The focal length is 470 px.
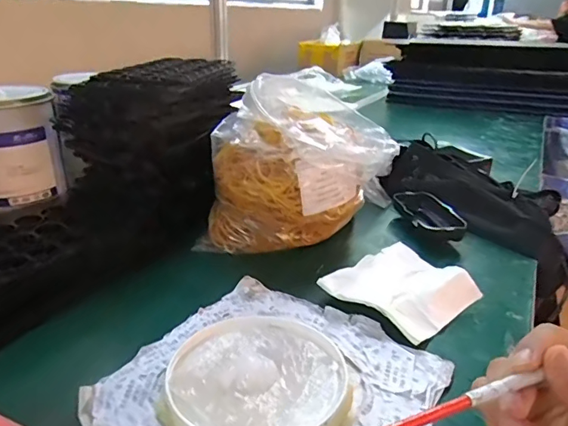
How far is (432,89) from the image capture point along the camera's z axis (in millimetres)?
1291

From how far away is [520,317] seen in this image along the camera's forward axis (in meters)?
0.407

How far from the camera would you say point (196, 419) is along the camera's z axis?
0.925 feet

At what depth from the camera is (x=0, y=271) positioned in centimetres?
36.7

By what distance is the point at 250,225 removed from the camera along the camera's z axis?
493 millimetres

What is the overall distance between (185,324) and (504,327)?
0.873 feet

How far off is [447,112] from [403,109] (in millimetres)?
113

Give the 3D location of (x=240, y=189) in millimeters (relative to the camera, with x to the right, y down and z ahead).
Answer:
(-44, -24, 474)

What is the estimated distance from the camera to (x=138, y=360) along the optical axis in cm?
34.4

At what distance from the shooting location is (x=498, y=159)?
0.839 metres

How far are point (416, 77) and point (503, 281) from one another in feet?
3.158

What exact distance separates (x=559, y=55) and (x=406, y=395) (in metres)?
1.153

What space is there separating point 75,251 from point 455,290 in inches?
13.34

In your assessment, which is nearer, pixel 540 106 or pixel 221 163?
pixel 221 163

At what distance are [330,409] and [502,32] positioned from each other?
6.082 feet

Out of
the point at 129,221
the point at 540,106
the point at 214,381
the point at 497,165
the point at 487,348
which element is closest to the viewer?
the point at 214,381

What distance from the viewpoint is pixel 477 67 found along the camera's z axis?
123.2cm

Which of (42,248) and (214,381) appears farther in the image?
(42,248)

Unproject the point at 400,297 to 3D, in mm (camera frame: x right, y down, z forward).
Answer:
(100, 72, 402)

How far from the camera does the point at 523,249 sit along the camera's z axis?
527 mm

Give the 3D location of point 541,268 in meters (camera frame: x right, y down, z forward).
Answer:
(0.278, 0.060, 0.506)

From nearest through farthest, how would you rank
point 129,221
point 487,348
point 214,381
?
point 214,381
point 487,348
point 129,221

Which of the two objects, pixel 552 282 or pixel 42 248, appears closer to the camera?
pixel 42 248
